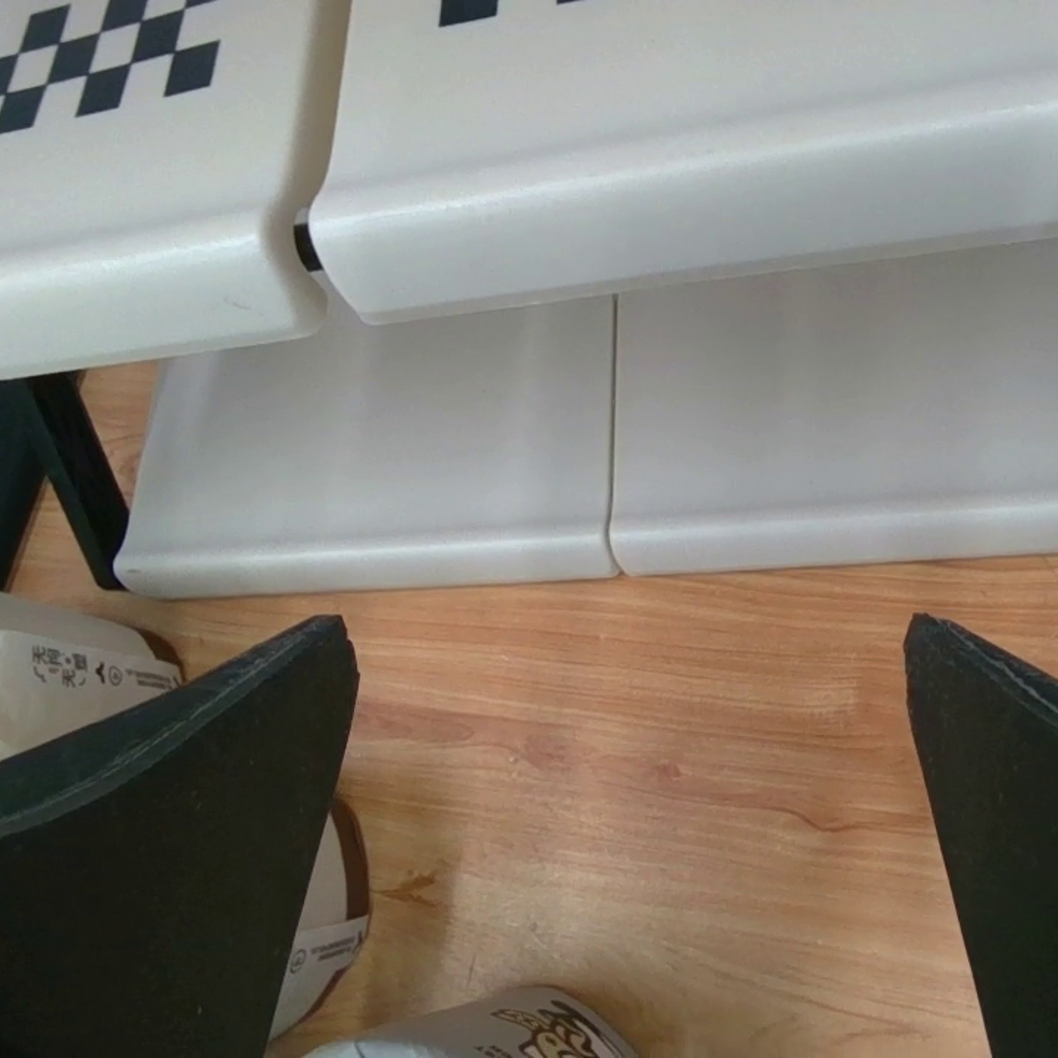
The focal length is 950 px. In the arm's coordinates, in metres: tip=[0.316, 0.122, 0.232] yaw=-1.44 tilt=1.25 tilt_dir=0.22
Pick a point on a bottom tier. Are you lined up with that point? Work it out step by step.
Bottom tier: pixel (938, 420)
Spot straight below the gripper: (781, 772)
Gap right in the picture: about 0.066 m
Gap up in the picture: about 0.120 m
Picture right, in the arm's axes = (cos(yaw), sin(yaw)) = (cos(-1.44), sin(-1.44)) = (0.130, -0.991)
Picture up, in the arm's axes = (-sin(yaw), cos(yaw)) = (0.991, 0.130)
Move = gap right * picture right + gap up * picture up = 0.066 * (0.130, -0.991) + 0.120 * (0.991, 0.130) = (0.128, -0.050) m
Goal = tip + move = (0.316, 0.122) + (0.128, -0.050) = (0.444, 0.072) m
Length of the move = sqrt(0.128^2 + (-0.050)^2) = 0.137 m
Lined up (within 0.02 m)? 0.137 >= 0.02, so no
